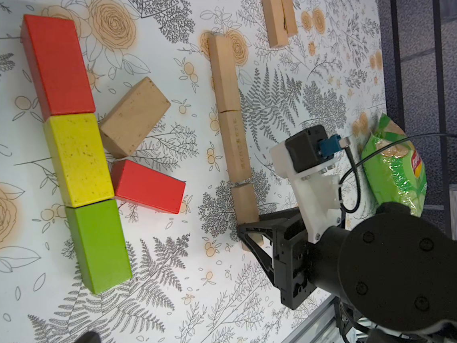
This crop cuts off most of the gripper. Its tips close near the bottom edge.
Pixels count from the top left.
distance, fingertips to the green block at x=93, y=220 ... 14.2 cm
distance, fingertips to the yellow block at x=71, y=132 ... 16.6 cm
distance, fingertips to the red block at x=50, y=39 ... 20.4 cm
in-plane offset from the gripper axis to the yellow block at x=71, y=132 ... left 10.8 cm, then up 3.7 cm
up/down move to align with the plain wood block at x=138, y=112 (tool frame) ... up 4.2 cm
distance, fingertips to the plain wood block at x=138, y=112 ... 17.9 cm
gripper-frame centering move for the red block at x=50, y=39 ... left 11.8 cm, then up 9.1 cm
